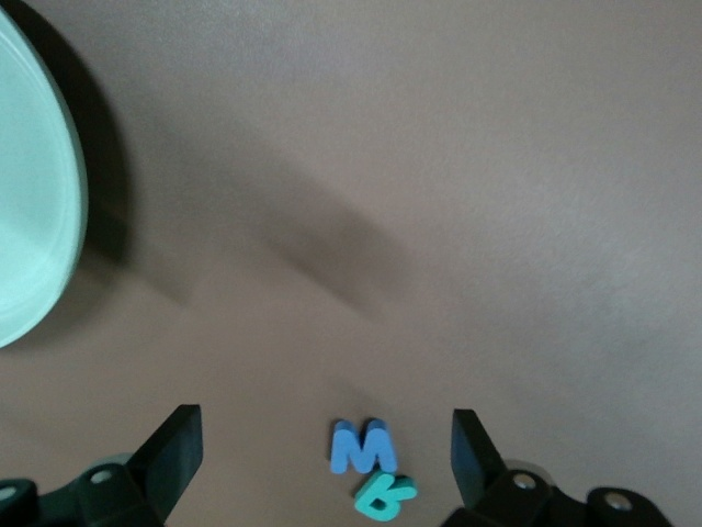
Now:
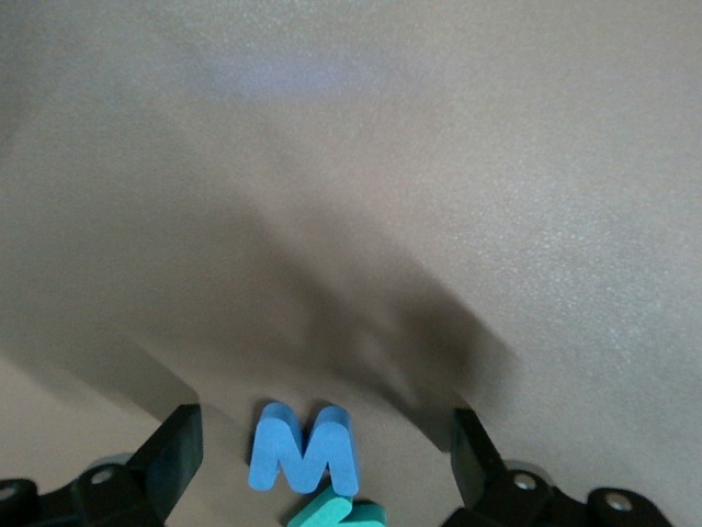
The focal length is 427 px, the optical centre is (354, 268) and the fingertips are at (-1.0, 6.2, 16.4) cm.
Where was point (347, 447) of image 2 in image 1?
[387, 442]
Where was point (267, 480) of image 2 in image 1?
[342, 468]
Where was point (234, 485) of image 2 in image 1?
[321, 473]
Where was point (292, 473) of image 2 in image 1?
[356, 462]
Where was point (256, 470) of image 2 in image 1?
[334, 462]
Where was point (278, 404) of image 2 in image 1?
[343, 421]
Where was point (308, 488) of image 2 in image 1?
[367, 469]
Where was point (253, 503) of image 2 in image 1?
[334, 483]
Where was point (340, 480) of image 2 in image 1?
[385, 463]
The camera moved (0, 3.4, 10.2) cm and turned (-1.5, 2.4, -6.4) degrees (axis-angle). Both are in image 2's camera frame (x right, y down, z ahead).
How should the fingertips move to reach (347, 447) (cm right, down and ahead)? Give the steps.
Same point in image 1: (387, 442)
Lens distortion: small, but there's too little parallax to triangulate reliably
Depth ≈ 14.1 cm
Right of the camera = (x - centre x) × depth / focal length = (347 - 354) × 14.1 / 427 = -0.2 cm
Down from the camera = (y - centre y) × depth / focal length = (447 - 268) × 14.1 / 427 = 5.9 cm
From the fingertips = (right, down, depth) - fingertips = (-0.2, 5.9, 14.1) - (-1.0, 6.2, 16.4) = (0.8, -0.3, -2.3) cm
Between the fingers? yes
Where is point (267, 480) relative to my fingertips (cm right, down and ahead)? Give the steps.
Same point in image 1: (342, 468)
Lens distortion: small
Without the rotation = (342, 468) rotated by (1.5, -2.4, 6.4) degrees = (303, 452)
Shift in x = 303 - 267 = 36 px
Pixels from centre = 303 - 354 = -51 px
Depth = (focal length × move right - pixels from centre × move ahead) / shift = (427 × 0 - (-51) × 10.2) / 36 = (0 - (-520.2)) / 36 = 520.2 / 36 = 14.5 cm
Right of the camera = (x - centre x) × depth / focal length = (267 - 354) × 14.5 / 427 = -3.0 cm
Down from the camera = (y - centre y) × depth / focal length = (480 - 268) × 14.5 / 427 = 7.2 cm
From the fingertips = (right, down, depth) - fingertips = (-3.0, 7.2, 14.5) - (-1.0, 6.2, 16.4) = (-2.0, 1.0, -1.9) cm
Between the fingers? yes
